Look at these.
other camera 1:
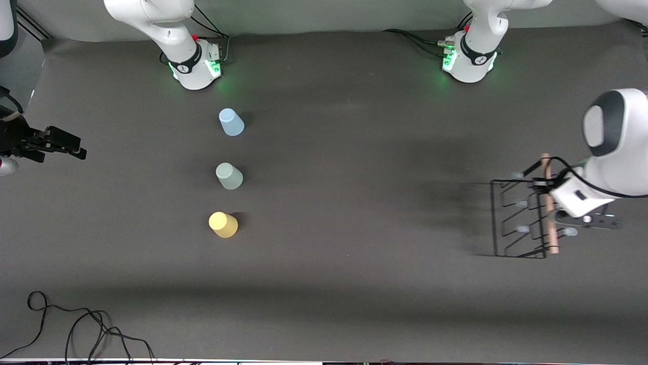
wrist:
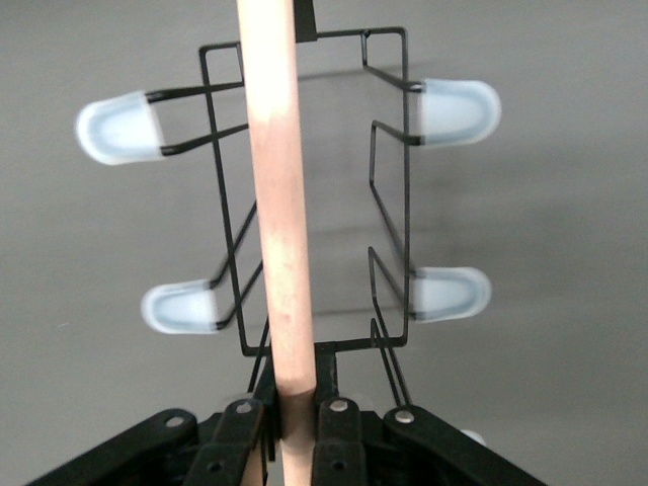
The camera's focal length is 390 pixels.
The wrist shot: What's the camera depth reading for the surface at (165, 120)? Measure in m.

0.370

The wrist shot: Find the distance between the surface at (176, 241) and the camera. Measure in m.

0.410

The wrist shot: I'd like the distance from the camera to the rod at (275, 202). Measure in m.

0.094

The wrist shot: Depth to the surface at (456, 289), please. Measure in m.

0.137

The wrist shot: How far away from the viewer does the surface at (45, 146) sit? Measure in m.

0.383

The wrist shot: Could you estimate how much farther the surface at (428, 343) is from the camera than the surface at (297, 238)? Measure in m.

0.338

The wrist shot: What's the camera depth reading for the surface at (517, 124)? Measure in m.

0.355

